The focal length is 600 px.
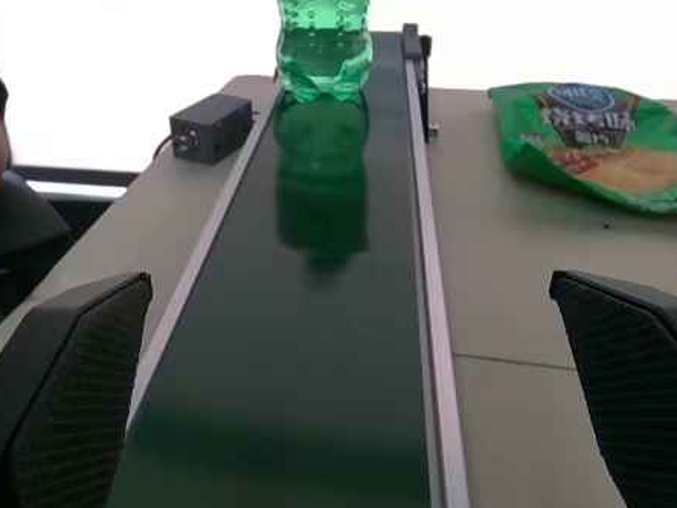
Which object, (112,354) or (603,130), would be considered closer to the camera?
(112,354)

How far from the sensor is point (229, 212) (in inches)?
10.47

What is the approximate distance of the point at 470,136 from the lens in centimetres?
50.7

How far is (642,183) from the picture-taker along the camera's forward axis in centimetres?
41.4

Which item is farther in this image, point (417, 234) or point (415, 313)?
point (417, 234)

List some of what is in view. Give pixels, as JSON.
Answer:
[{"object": "dark green conveyor belt", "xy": [298, 366]}]

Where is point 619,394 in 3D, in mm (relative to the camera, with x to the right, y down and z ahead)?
(39, 20, 87)

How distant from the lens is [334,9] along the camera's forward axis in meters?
0.349

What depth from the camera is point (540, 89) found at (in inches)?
20.46

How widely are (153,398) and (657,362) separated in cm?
13.8

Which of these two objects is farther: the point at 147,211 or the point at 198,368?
the point at 147,211

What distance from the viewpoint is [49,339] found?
0.070 meters

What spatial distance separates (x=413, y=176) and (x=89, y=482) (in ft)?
0.809

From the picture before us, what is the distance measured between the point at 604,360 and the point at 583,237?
1.021 ft

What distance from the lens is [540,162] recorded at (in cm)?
41.0

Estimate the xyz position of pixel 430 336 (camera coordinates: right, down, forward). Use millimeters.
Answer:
(30, 27, 200)

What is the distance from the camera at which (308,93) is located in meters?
0.381

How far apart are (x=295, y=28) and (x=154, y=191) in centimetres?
15.8
